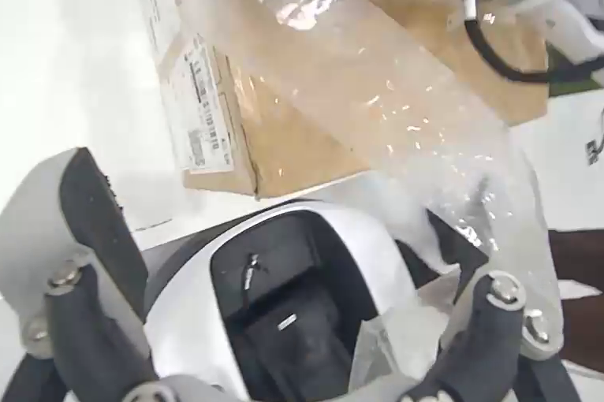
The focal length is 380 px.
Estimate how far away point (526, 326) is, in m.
0.078
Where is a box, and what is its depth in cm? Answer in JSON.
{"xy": [237, 139], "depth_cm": 20.7}
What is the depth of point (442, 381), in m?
0.066
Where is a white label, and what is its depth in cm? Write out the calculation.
Position in the image: (202, 144)
Opposite edges: (187, 44), (206, 172)
Span in the image = sqrt((206 - 187)^2 + (172 - 44)^2) = 129 px
Real span: about 8.8 cm
Distance from the camera = focal length * real span / span in the image = 380 * 8.8 / 129 = 25.9 cm
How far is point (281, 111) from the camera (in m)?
0.210
